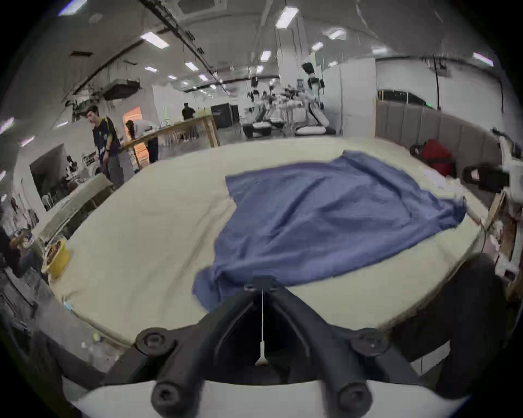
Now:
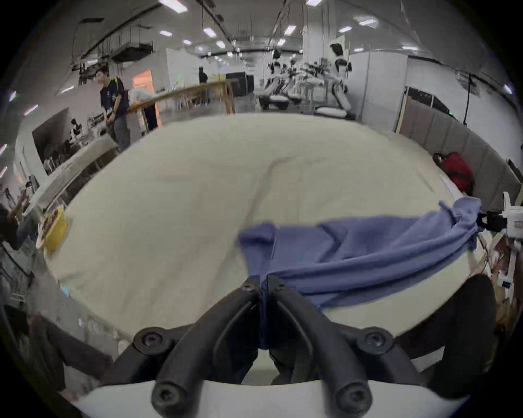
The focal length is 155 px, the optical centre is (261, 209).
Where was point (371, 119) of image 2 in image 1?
[352, 129]
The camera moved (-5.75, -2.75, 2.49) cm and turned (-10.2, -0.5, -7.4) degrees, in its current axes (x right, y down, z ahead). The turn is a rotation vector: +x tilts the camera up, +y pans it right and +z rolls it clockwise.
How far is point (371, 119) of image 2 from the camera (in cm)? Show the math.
Match in image 1: (352, 129)
Lens distortion: too large to triangulate
Depth by eye ≈ 224.3 cm
